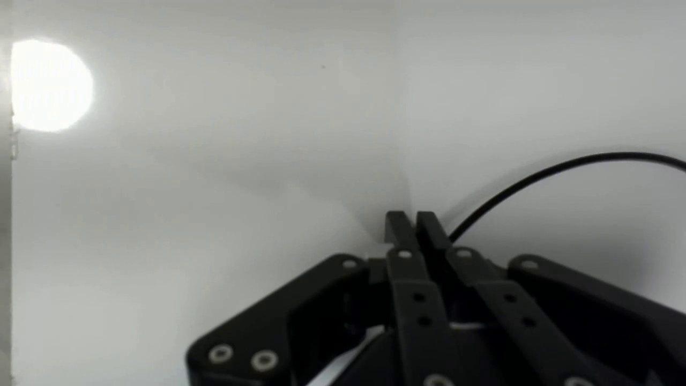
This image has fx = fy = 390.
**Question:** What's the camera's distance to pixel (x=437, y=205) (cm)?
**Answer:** About 18.6 centimetres from the camera.

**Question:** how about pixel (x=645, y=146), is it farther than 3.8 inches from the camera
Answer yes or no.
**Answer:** yes

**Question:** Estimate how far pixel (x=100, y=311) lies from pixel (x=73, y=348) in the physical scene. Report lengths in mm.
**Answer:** About 17 millimetres.

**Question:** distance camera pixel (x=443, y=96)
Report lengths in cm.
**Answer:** Approximately 18.5 centimetres.

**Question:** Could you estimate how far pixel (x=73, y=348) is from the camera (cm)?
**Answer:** Looks like 15.6 centimetres.

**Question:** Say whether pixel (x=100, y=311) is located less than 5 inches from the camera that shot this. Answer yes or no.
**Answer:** no

